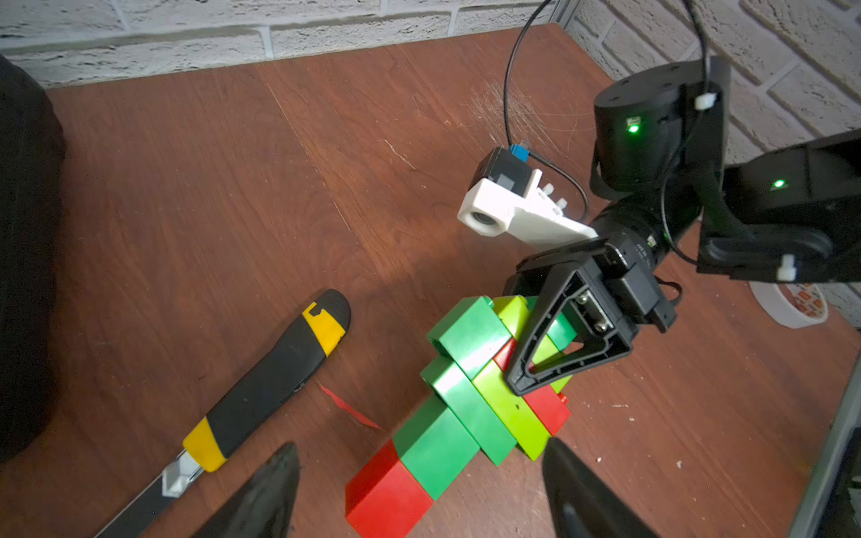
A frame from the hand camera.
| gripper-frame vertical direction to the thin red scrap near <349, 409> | down |
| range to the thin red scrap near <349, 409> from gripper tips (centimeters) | 16.5 |
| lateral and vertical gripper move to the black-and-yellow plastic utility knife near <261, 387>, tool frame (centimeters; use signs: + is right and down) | (-11.8, 7.7) |
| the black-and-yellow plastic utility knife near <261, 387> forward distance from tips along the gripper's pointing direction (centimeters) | 10.0 |
